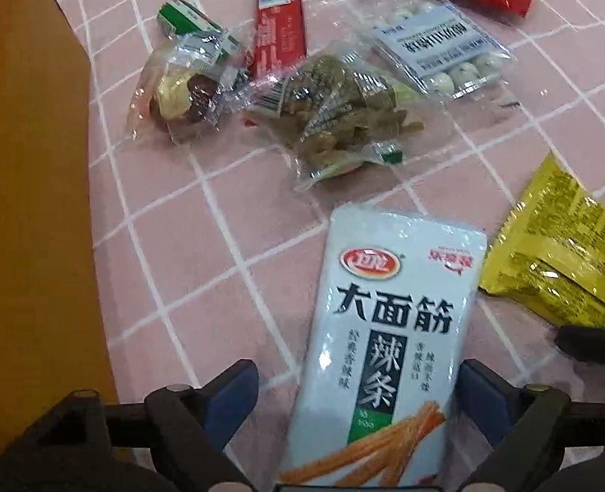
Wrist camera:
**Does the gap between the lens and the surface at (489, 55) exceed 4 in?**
yes

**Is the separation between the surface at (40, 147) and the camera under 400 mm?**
yes

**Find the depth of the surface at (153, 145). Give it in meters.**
0.202

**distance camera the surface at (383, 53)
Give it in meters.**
0.189

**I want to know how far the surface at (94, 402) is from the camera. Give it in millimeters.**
88

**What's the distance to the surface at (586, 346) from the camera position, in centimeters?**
12.6

